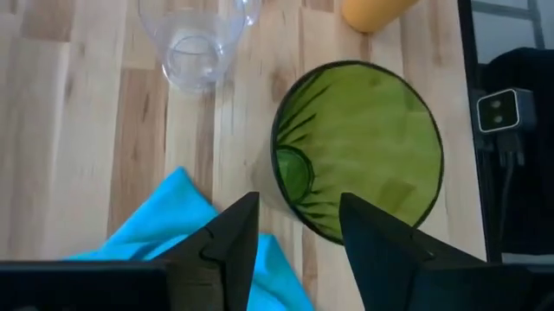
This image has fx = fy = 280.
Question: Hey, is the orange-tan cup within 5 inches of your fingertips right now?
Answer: No.

